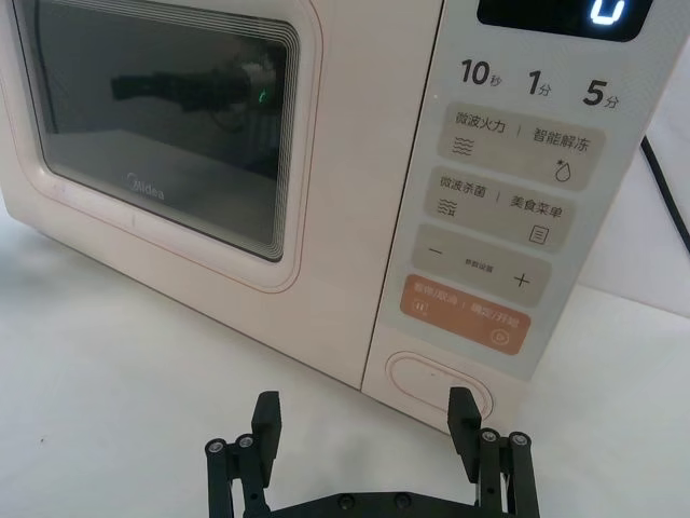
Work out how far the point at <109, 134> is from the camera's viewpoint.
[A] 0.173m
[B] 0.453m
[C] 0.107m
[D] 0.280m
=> [D] 0.280m
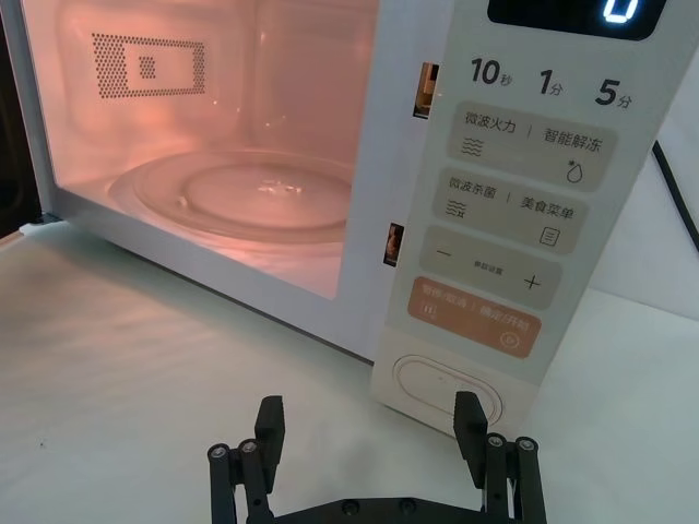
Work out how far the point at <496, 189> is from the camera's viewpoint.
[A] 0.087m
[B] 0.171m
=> [B] 0.171m
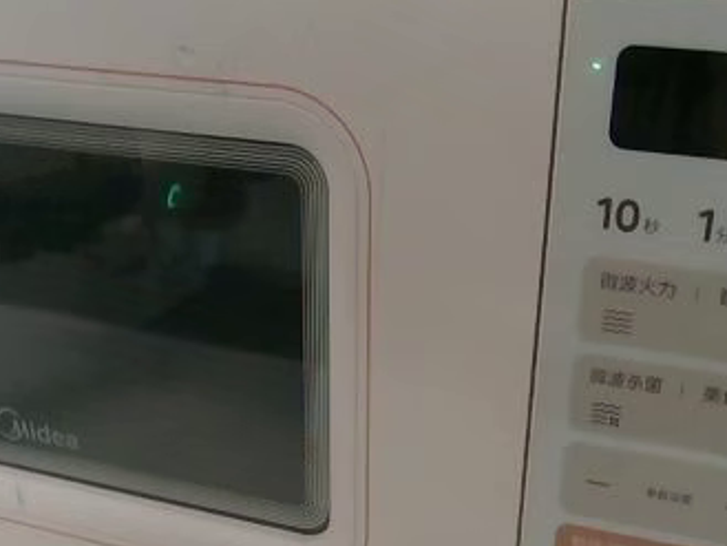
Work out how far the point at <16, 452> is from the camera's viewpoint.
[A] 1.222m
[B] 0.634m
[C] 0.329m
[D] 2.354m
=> [C] 0.329m
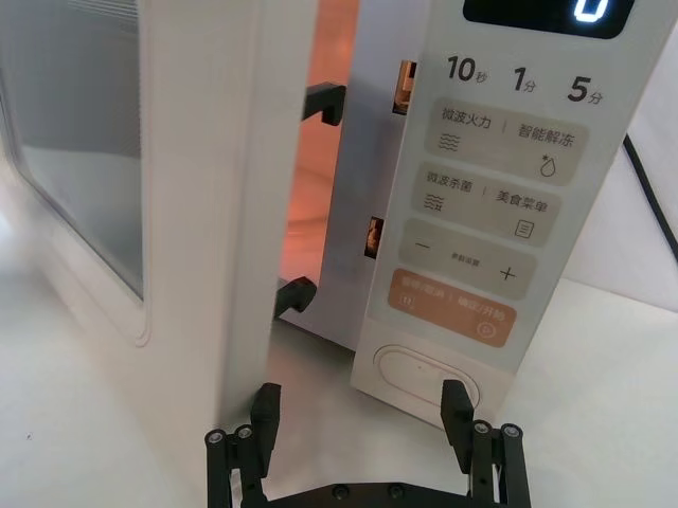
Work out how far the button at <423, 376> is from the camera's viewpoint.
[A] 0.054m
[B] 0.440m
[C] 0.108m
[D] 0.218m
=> [D] 0.218m
